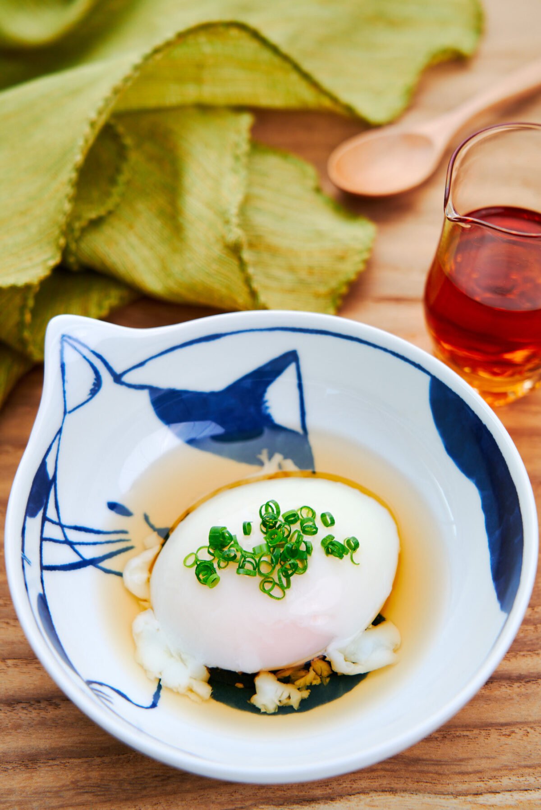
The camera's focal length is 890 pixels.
Question: Camera-wise, the spot at (152, 149) or the spot at (426, 518), which is closer?
Answer: the spot at (426, 518)

Question: Determine the additional camera distance of the spoon bowl at (383, 162) over the spot at (206, 626). Report lengths in mm.
Answer: 86mm

Question: Between the spoon bowl at (383, 162) and the spot at (206, 626), how far is it in mm?
Answer: 161mm

